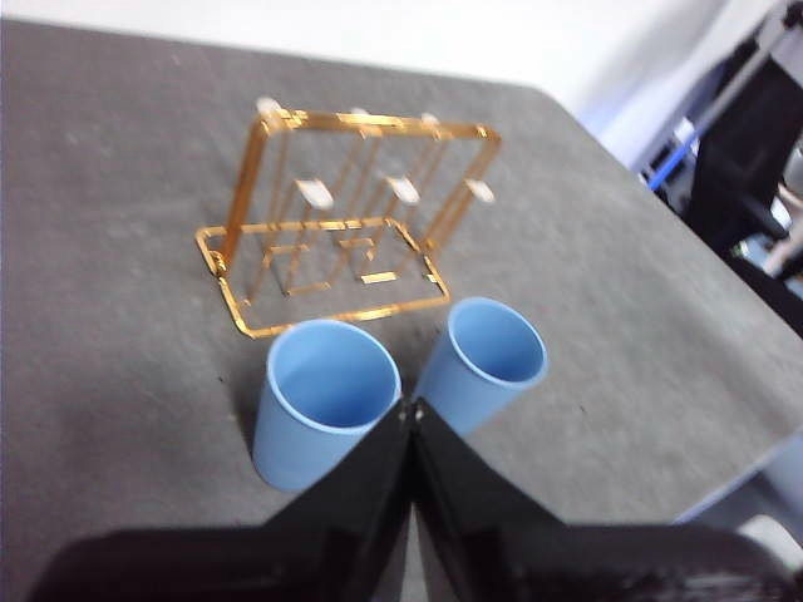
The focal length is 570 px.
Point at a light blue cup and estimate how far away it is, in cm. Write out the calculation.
Position in the image: (333, 381)
Edge pixels: (254, 457), (369, 335)
Size in pixels = √((369 - 254)² + (457 - 335)²) = 168 px
Actual size ≈ 11.5 cm
Distance = focal length · actual size / size in pixels = 570 · 11.5 / 168 = 39.0 cm
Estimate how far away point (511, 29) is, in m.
1.004
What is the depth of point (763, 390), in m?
0.727
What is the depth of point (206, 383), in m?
0.432
